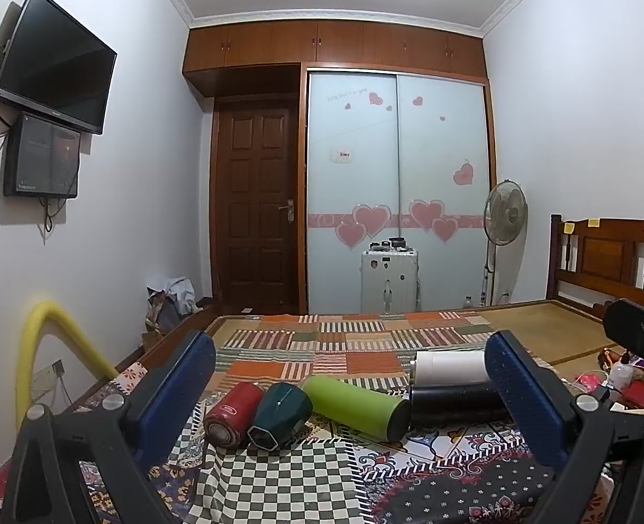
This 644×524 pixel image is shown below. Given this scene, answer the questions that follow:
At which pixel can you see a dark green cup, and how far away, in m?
(280,415), 0.389 m

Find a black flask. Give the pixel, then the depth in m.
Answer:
(456, 402), 0.395 m

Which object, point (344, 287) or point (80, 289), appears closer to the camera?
point (80, 289)

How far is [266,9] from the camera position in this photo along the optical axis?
6.577 feet

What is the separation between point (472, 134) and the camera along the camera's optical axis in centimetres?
224.9

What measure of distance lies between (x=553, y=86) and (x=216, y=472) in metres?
2.252

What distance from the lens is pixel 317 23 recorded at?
6.904ft

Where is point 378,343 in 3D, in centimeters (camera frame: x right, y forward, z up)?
(21.7, 123.6, -32.1)

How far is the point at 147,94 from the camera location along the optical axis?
66.73 inches

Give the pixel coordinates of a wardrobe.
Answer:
(398, 190)

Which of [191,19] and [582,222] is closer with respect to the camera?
[582,222]

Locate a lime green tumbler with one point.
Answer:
(355,405)

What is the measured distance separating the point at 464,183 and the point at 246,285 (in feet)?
6.971

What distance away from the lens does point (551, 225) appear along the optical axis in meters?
1.563

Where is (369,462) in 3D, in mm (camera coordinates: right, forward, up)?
(53, 353, -254)

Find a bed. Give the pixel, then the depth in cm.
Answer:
(403, 333), 132.2 cm

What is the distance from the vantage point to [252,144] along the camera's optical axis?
2.860m

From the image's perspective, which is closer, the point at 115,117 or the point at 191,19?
the point at 115,117

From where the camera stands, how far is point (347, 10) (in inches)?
79.94

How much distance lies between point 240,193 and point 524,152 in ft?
7.918

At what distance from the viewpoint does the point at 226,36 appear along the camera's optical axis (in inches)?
83.23

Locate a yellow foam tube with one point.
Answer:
[27,351]

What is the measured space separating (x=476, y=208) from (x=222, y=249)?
7.450 ft
